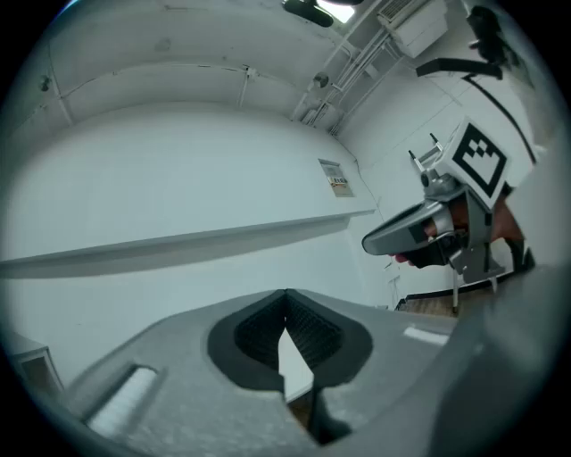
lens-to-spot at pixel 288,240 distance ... 108.3cm
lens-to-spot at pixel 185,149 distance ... 80.8cm
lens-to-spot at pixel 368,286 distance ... 125.6cm
